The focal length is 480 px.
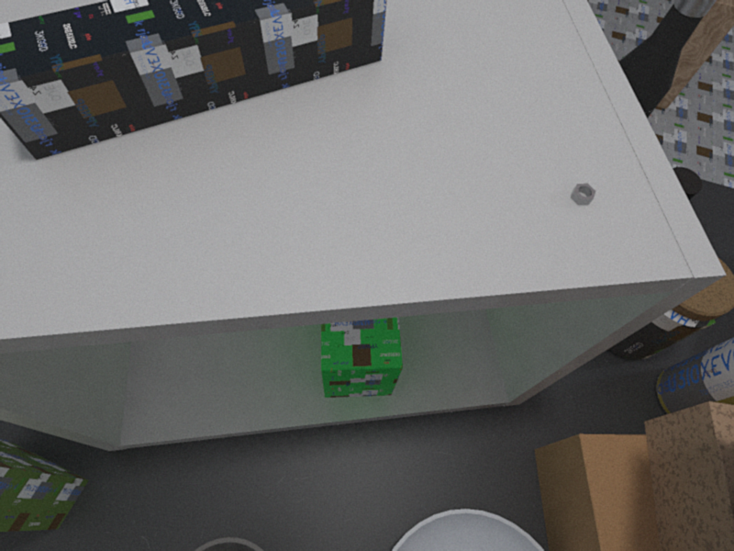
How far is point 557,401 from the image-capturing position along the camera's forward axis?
0.481m

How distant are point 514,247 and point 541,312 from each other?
174mm

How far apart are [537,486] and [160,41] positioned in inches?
17.89

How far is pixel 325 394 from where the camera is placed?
442mm

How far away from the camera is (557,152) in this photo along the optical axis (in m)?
0.251

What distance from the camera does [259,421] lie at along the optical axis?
0.442m

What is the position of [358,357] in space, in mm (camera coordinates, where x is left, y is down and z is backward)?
(7, 65, -375)

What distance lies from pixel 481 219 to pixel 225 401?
32.4 centimetres

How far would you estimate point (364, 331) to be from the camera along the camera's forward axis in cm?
38.6

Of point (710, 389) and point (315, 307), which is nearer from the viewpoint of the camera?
point (315, 307)

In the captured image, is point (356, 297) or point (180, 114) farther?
point (180, 114)

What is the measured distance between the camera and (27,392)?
302 millimetres

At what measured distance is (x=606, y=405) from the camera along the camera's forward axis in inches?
18.97

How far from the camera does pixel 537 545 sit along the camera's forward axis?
15.11 inches

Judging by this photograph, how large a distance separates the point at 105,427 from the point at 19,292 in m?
0.245

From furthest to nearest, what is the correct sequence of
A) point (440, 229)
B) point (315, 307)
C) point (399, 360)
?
point (399, 360)
point (440, 229)
point (315, 307)

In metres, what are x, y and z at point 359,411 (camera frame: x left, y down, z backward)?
(0.007, 0.129, -0.451)

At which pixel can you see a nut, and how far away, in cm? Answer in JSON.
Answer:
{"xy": [585, 191], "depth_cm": 23.8}
